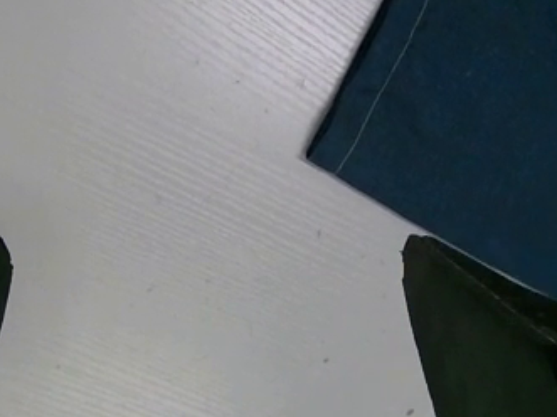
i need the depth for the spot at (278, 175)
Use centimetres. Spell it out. thirty-four centimetres
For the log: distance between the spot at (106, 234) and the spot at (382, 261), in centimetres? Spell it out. fifteen centimetres
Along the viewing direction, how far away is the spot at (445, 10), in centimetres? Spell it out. thirty-five centimetres
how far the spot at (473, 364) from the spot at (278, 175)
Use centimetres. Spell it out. twenty-three centimetres
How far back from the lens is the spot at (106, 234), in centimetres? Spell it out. thirty-one centimetres
